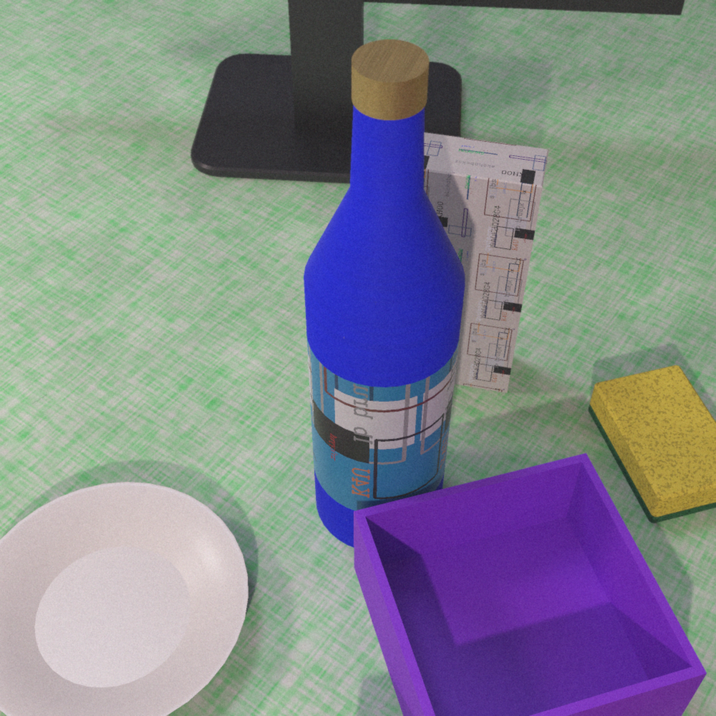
1. Estimate the distance between the camera and the bottle at [382, 306].
Roughly 0.447m.
2. Estimate the distance between the camera and point [313, 408].
Roughly 0.530m.
3. Estimate the distance between the camera and the plate at [117, 603].
Roughly 0.566m.
4. Estimate the distance between the camera and point [370, 89].
Roughly 0.387m.
5. Estimate the distance between the camera and the sponge at [659, 440].
Roughly 0.611m.
